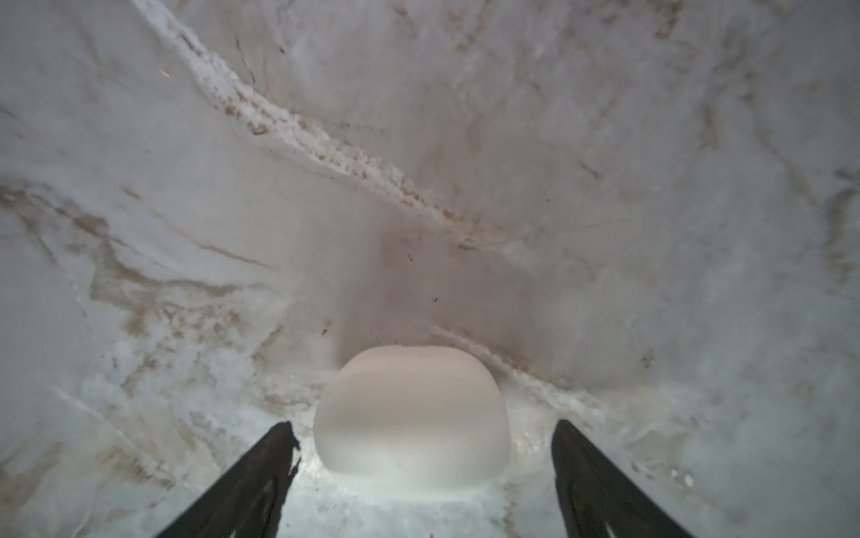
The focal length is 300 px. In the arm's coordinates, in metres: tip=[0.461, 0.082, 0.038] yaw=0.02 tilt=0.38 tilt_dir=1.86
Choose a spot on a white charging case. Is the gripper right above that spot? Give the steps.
White charging case: pixel (412, 419)
Spot straight below the gripper: (420, 438)
Error right in the picture ≈ -0.002 m
Error up in the picture ≈ 0.009 m
Picture right, in the arm's axes = (cos(yaw), sin(yaw)) = (cos(0.02), sin(0.02)) = (1.000, 0.020)
Picture up, in the arm's axes = (-sin(yaw), cos(yaw)) = (-0.020, 1.000)
Move = error right * picture right + error up * picture up = -0.002 * (1.000, 0.020) + 0.009 * (-0.020, 1.000) = (-0.002, 0.009) m
Goal = tip + move = (0.461, 0.082) + (-0.002, 0.009) = (0.459, 0.091) m
Distance to move = sqrt((-0.002)^2 + 0.009^2) = 0.009 m
Lined up (within 0.02 m)? 0.009 < 0.02, so yes
